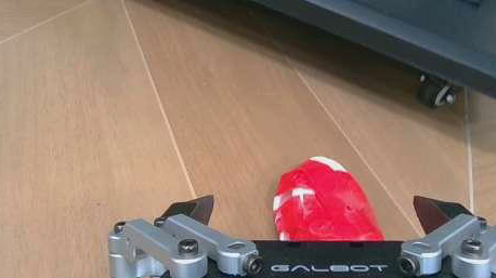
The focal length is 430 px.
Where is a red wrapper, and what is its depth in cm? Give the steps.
Position in the image: (322, 203)
Opposite edges: (274, 199), (367, 199)
Size in pixels = 367 − 274 = 93 px
Actual size ≈ 6.0 cm
Distance from the camera = focal length × actual size / size in pixels = 430 × 6.0 / 93 = 27.7 cm
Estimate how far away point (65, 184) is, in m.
0.259
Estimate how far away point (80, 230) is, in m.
0.239
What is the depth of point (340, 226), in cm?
24.1
